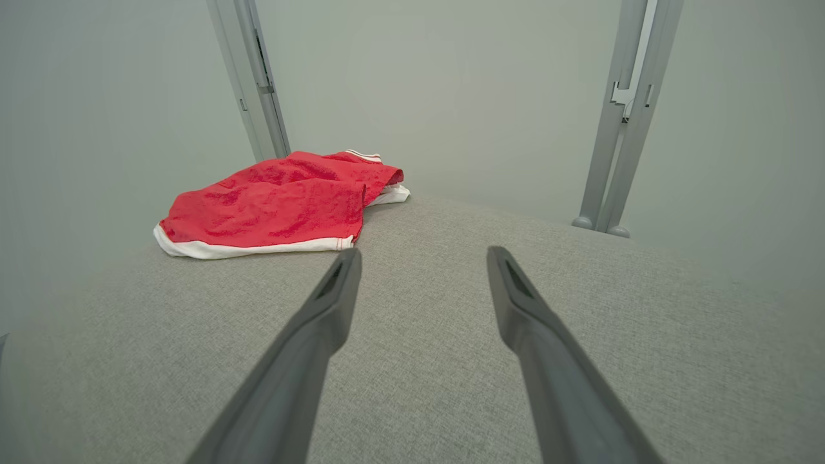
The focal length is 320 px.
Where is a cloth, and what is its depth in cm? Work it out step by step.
Position in the image: (285, 207)
Edges: (169, 211), (408, 194)
Size in pixels = sqrt((408 - 169)**2 + (211 - 194)**2) = 240 px
Actual size ~ 32.7 cm
Distance = focal length * actual size / size in pixels = 320 * 32.7 / 240 = 43.6 cm
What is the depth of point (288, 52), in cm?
94.6
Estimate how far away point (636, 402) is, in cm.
19.1
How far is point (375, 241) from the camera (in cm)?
37.3
